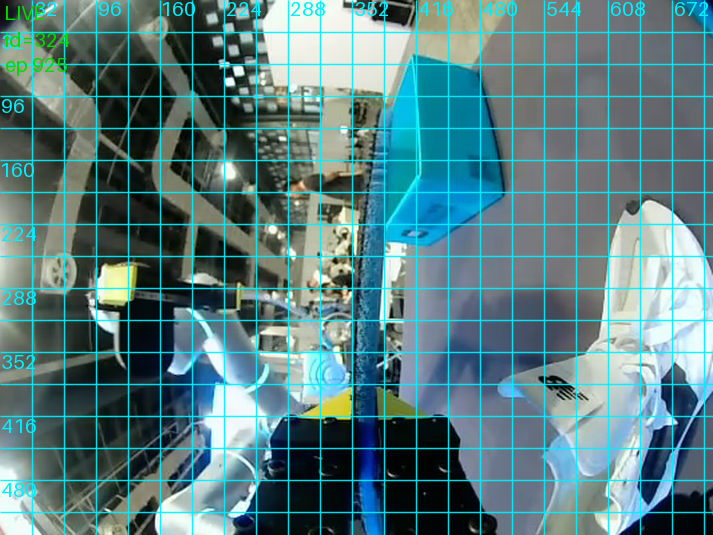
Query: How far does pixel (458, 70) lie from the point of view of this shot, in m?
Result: 0.43
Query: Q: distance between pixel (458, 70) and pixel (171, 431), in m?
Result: 8.20
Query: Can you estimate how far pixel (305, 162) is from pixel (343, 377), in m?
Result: 6.56
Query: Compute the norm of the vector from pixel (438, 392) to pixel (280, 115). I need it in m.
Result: 8.25
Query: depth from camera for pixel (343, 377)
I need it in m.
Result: 3.04
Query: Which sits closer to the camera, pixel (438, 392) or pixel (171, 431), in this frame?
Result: pixel (438, 392)
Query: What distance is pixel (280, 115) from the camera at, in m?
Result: 6.99
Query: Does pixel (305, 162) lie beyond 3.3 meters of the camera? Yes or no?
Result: yes
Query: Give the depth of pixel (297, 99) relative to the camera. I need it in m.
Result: 6.46
